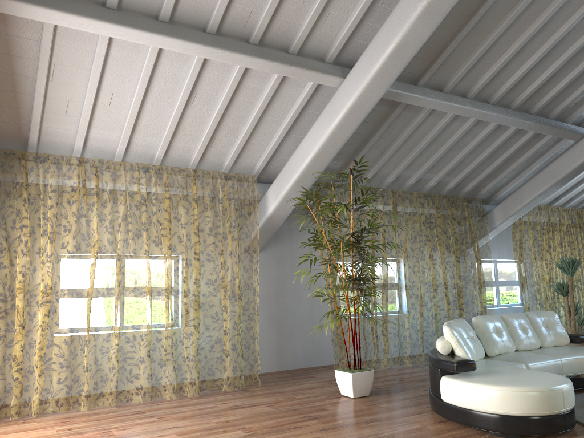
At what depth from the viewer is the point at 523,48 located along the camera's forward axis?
5841 millimetres

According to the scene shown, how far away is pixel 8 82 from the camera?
4.49 m

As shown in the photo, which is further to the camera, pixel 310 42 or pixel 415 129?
pixel 415 129

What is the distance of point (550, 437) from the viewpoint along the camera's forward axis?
3.75m

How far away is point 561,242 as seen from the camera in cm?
1579

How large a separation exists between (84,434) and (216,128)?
328 cm

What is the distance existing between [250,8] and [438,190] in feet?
15.8

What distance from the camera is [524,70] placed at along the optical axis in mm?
6089

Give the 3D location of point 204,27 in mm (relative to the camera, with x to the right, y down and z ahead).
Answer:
(-785, -1715, 4533)

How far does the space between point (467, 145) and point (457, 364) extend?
404 cm

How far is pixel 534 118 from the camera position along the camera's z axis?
22.5 ft

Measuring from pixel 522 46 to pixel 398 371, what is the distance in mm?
4320

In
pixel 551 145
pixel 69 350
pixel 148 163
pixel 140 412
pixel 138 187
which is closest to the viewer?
pixel 140 412

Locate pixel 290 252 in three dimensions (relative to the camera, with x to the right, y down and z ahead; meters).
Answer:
(-0.03, 0.49, 7.48)

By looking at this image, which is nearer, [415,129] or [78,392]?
[415,129]

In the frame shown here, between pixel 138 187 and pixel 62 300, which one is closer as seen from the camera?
pixel 62 300

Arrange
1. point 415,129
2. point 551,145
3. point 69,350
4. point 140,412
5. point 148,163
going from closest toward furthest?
1. point 140,412
2. point 148,163
3. point 415,129
4. point 551,145
5. point 69,350

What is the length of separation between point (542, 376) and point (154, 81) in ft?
14.2

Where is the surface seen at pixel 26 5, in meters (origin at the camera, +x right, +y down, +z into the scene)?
(-1.94, -1.56, 3.69)

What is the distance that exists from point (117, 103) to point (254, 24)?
1.56 meters

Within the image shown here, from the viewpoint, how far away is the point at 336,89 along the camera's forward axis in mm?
5634

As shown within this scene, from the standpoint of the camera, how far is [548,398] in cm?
374

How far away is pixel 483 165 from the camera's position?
7887 mm
